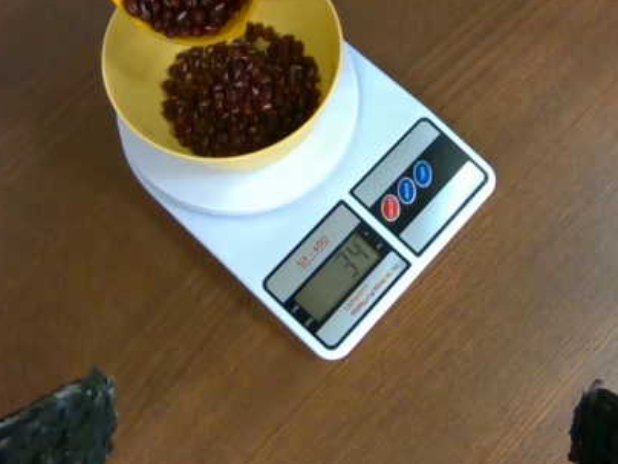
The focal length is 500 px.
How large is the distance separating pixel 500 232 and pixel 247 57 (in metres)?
0.18

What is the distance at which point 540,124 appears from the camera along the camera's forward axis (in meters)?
0.32

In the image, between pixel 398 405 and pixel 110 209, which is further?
pixel 110 209

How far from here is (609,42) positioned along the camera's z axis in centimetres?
32.7

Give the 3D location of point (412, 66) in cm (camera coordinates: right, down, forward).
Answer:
(7.1, -11.3, 33.4)

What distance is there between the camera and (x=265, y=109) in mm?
276

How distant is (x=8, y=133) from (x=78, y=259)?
103 mm

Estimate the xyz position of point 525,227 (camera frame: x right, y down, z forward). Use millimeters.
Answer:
(136, -3, 301)

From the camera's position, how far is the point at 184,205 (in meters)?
0.29

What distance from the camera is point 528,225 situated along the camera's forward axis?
30.1 centimetres

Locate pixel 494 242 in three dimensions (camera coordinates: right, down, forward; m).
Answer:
(0.116, 0.007, 0.300)

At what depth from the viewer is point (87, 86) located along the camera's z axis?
35.0cm

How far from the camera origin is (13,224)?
32.9cm

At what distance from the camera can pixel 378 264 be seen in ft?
0.94

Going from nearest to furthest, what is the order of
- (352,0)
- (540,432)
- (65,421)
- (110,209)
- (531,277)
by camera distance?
(65,421), (540,432), (531,277), (110,209), (352,0)

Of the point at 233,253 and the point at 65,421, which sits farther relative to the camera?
the point at 233,253

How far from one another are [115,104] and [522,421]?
0.27 meters

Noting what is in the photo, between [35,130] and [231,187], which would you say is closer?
[231,187]

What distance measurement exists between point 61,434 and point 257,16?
26.7cm

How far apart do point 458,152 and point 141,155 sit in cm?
18.6

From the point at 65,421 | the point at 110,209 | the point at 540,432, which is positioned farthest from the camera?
the point at 110,209

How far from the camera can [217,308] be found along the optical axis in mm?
304

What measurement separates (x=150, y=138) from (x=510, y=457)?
10.09 inches
